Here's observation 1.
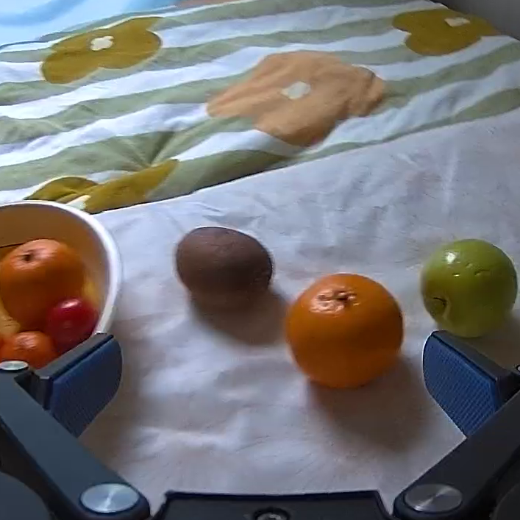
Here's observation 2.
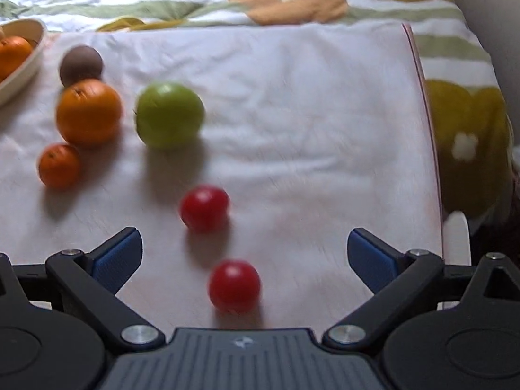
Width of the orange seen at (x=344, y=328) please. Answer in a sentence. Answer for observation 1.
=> Side to side, the width of the orange seen at (x=344, y=328) is about 6.0 centimetres.
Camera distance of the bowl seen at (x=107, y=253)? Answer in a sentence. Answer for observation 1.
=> Looking through the camera, the bowl seen at (x=107, y=253) is about 32.0 centimetres away.
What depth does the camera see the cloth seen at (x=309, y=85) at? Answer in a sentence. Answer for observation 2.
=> As far as I can tell, the cloth seen at (x=309, y=85) is 32.3 centimetres from the camera.
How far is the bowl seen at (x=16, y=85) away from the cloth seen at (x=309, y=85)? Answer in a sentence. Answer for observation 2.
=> A string stretched from the bowl seen at (x=16, y=85) to the cloth seen at (x=309, y=85) would measure 31.3 centimetres.
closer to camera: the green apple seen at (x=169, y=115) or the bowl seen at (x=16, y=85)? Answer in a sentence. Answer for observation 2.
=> Of the bowl seen at (x=16, y=85) and the green apple seen at (x=169, y=115), the one nearer the lens is the green apple.
